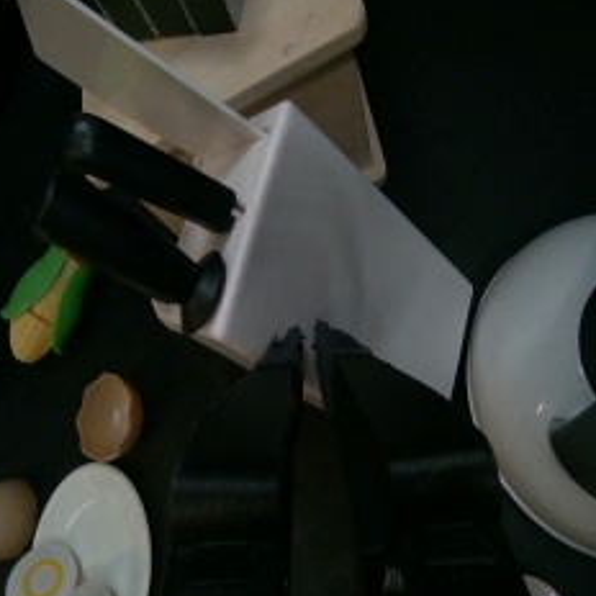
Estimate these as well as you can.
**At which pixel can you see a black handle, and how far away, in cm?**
(165, 178), 12 cm

